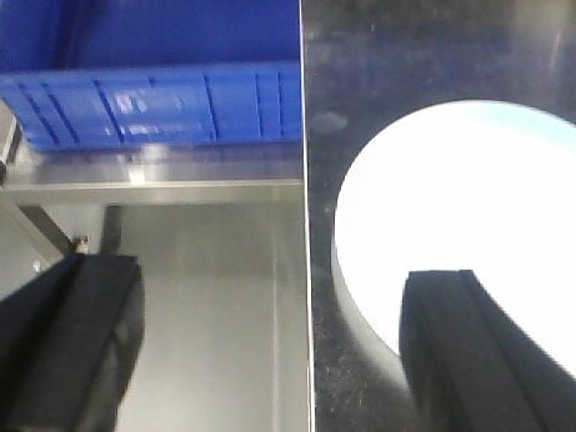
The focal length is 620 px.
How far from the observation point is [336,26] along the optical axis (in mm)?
425

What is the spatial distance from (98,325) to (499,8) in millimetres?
420

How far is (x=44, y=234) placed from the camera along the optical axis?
1.090 m

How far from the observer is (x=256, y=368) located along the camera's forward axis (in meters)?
1.196

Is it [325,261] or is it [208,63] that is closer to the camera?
[325,261]

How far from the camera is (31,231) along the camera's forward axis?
1.065 m

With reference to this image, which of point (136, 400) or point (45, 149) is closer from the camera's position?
point (45, 149)

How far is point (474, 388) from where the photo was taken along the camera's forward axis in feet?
0.282

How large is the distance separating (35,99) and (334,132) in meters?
0.578

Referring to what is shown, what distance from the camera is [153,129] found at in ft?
2.906

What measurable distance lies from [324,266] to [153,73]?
0.503 meters

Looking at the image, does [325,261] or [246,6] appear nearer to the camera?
[325,261]

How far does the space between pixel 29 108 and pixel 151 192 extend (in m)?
0.208

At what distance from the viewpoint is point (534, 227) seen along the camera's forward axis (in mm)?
364

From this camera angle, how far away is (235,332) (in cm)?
123.0

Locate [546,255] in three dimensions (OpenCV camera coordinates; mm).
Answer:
(145, 22, 357)

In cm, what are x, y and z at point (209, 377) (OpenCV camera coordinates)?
(-15.1, 30.5, 119.2)

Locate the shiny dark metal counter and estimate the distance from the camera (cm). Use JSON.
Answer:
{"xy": [440, 26], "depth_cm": 42.6}
